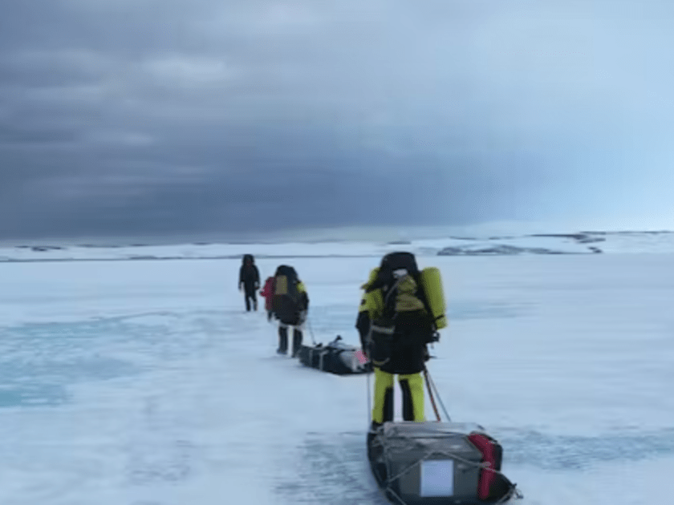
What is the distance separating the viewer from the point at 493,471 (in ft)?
15.8

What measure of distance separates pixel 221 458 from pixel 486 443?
2.08m

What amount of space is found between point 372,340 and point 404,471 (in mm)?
1287

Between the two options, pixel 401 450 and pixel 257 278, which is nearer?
pixel 401 450

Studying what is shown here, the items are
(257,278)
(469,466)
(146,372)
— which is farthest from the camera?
(257,278)

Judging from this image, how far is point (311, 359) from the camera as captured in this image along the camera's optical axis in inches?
399

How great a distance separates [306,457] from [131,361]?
215 inches

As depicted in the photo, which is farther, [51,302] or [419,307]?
[51,302]

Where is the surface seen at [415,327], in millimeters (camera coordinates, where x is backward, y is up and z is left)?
(-5741, -546, -567)

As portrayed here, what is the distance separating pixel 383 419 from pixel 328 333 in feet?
25.9

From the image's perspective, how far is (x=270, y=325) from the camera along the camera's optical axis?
15.2 m

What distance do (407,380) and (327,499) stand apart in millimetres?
1298

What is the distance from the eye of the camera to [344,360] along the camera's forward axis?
31.6 feet

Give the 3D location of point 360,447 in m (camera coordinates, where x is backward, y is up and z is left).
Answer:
(-6.23, -1.55, -0.19)

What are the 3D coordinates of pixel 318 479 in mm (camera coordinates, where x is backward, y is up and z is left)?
(-5394, -1563, 130)

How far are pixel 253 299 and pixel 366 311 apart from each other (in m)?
12.4

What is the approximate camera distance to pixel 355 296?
2327 centimetres

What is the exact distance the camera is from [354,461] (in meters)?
5.85

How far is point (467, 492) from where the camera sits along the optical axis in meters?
4.82

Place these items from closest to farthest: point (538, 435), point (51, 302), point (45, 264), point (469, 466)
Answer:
point (469, 466) < point (538, 435) < point (51, 302) < point (45, 264)

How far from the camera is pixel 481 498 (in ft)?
15.9

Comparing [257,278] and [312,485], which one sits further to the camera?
[257,278]

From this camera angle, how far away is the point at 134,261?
76137mm
